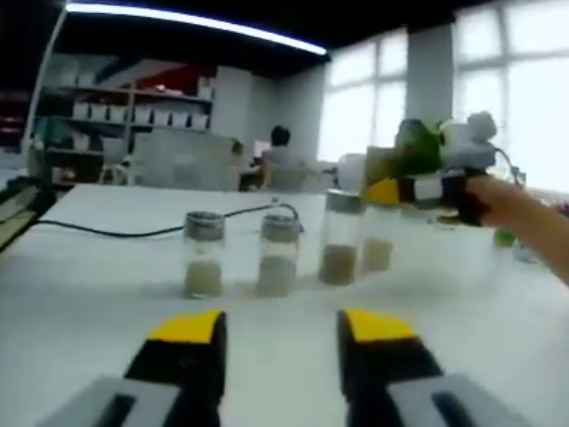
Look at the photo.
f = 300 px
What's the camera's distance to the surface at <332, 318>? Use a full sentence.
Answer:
Seen from the camera, the surface at <332, 318> lies at a depth of 0.31 m.
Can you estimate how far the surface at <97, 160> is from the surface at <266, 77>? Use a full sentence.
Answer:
distance from the surface at <266, 77> to the surface at <97, 160> is roughly 3.48 m
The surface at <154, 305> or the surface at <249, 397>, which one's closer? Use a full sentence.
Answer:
Of the two, the surface at <249, 397> and the surface at <154, 305>, the one nearest the camera is the surface at <249, 397>.
